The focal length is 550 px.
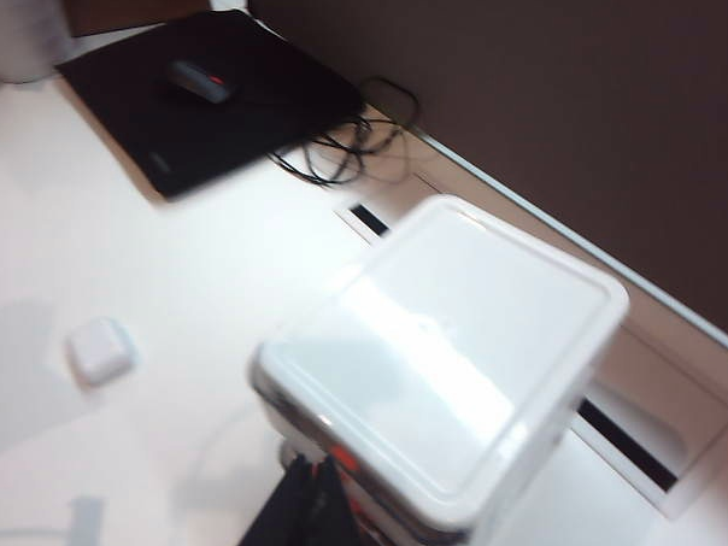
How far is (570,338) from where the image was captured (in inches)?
11.13

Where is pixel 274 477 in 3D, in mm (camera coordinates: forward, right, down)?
(402, -65, 149)

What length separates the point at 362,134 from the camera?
26.63 inches

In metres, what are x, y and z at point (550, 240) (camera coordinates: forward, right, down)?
(0.549, 0.187, -0.033)

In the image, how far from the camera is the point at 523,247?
326 millimetres

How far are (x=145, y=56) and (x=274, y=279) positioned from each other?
46.2 centimetres

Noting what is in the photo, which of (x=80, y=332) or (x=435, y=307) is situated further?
(x=80, y=332)

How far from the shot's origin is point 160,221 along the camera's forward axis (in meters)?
0.588

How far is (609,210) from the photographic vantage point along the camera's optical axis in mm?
475

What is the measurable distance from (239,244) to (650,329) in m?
0.391

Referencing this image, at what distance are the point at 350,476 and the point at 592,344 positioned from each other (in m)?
0.138

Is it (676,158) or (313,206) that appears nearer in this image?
(676,158)

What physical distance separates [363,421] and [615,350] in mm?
290

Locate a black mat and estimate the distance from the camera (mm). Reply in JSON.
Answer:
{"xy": [216, 92], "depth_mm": 682}

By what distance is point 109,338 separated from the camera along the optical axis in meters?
0.464

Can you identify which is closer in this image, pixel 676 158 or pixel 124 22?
pixel 676 158

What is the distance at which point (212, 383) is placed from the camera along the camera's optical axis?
45.5 cm

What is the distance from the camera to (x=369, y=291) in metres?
0.308
